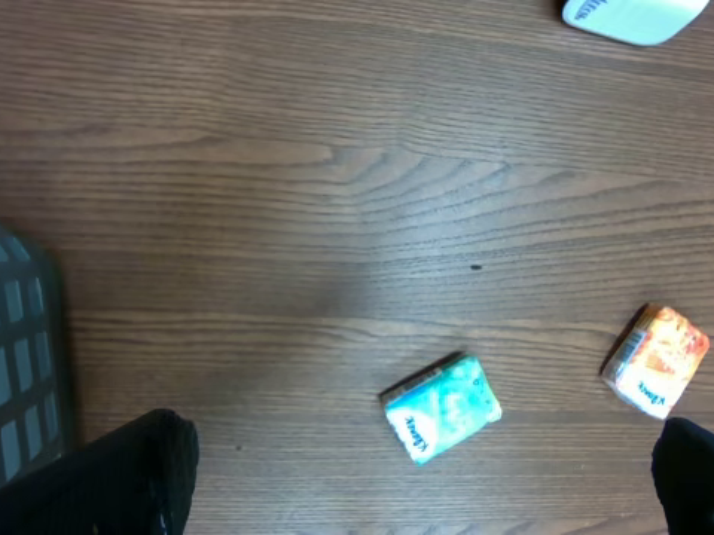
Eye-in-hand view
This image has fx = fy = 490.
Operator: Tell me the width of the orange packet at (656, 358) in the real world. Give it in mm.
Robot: around 60 mm
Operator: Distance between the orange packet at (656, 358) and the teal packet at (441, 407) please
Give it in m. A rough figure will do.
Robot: around 0.17 m
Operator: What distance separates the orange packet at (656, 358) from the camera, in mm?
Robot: around 368 mm
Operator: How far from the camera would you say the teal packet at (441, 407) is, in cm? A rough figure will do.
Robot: around 34 cm
